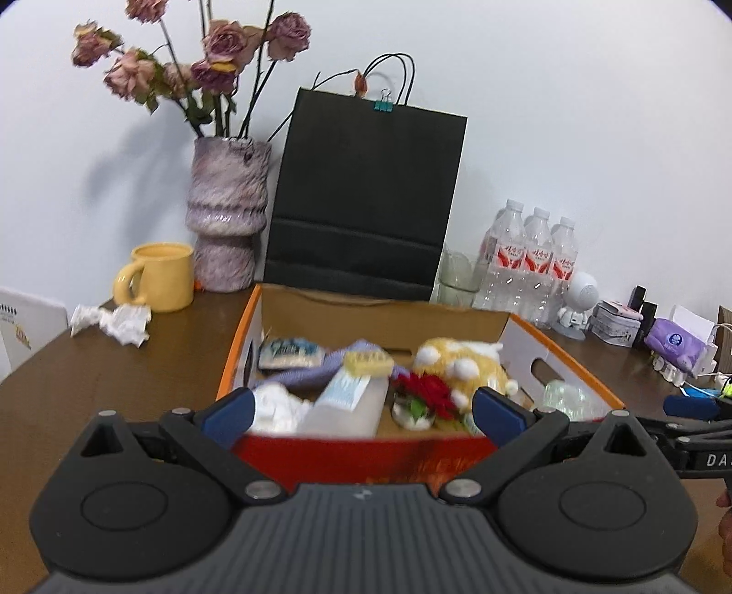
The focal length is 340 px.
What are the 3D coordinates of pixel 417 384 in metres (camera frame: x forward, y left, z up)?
(0.281, -0.045, -0.066)

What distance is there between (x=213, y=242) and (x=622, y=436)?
1.722 ft

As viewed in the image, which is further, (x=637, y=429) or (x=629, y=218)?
(x=629, y=218)

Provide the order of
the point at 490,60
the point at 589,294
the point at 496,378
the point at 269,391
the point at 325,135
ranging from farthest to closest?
the point at 589,294 → the point at 490,60 → the point at 325,135 → the point at 496,378 → the point at 269,391

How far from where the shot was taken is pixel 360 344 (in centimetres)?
38.1

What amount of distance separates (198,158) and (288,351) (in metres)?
0.33

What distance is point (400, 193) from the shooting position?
0.47 meters

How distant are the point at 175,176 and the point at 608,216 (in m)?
0.89

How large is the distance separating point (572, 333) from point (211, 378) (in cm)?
65.1

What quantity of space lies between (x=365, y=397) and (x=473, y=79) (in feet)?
1.89

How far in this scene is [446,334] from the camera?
42.1 cm

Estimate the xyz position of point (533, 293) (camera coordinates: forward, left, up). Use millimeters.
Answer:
(602, -325, 25)

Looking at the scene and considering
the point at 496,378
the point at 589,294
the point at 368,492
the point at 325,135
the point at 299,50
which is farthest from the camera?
the point at 589,294

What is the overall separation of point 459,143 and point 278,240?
29.6 cm

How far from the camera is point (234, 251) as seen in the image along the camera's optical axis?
1.632ft

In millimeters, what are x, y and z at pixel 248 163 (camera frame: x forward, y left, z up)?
(441, 166, 205)

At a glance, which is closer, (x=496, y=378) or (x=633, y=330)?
(x=496, y=378)

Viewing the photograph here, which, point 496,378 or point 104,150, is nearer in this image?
point 496,378

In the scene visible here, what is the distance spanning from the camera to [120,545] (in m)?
0.03

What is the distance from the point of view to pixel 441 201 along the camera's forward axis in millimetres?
465

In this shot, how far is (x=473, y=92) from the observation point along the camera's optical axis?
1.650 ft

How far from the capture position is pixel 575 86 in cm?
48.4

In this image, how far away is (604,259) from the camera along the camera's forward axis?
2.048 ft
